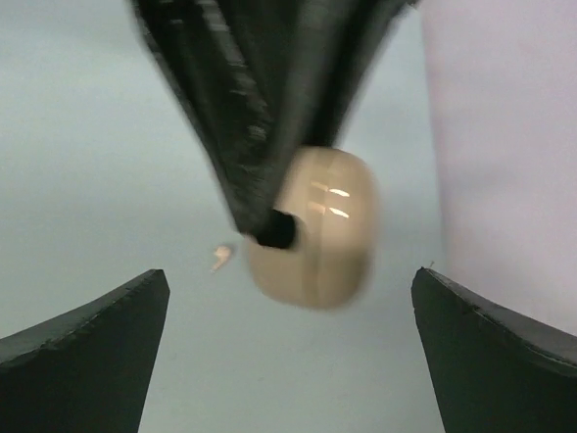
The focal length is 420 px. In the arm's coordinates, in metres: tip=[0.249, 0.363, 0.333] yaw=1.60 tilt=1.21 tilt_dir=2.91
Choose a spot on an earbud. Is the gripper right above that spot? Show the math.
Earbud: pixel (221, 255)
Where the gripper would land: (290, 277)
Error right in the picture ~ 0.109 m (measured in the arm's xy plane; from this camera angle, the point appears left of the landing spot)
Error up in the picture ~ 0.065 m
Picture right, in the arm's axes = (cos(yaw), sin(yaw)) = (cos(1.60), sin(1.60)) = (-0.029, 1.000)
Picture up, in the arm's axes = (-sin(yaw), cos(yaw)) = (-1.000, -0.029)
Move = error right * picture right + error up * picture up = 0.109 * (-0.029, 1.000) + 0.065 * (-1.000, -0.029) = (-0.068, 0.107) m
New position = tip + move = (0.249, 0.363) + (-0.068, 0.107) = (0.181, 0.470) m
Length of the move = sqrt((-0.068)**2 + 0.107**2) = 0.127 m
Lined up (within 0.02 m)? 0.127 >= 0.02, so no
